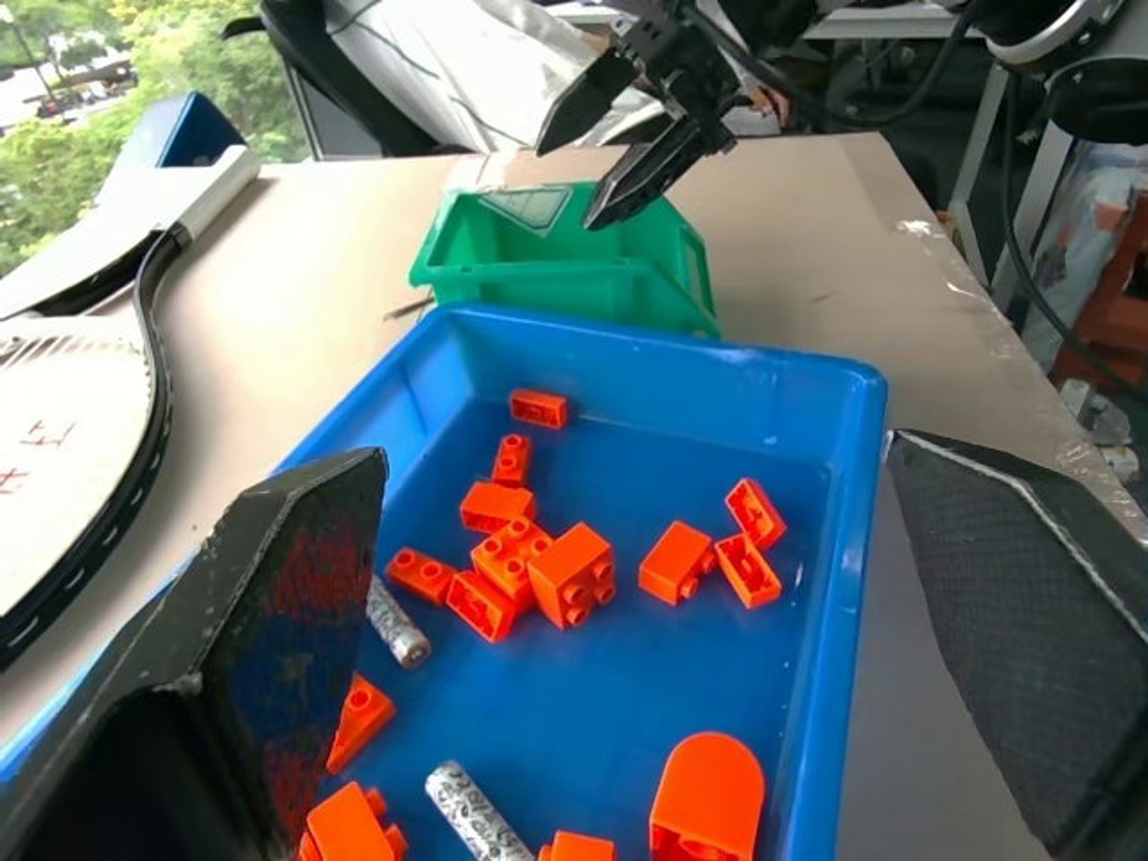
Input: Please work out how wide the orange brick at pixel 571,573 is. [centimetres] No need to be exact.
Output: Maybe 4 centimetres.
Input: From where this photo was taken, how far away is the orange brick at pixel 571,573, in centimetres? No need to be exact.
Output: Close to 26 centimetres.
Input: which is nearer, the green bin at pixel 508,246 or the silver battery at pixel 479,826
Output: That would be the silver battery.
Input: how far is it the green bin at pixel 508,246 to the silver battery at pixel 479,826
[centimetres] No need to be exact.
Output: About 33 centimetres.
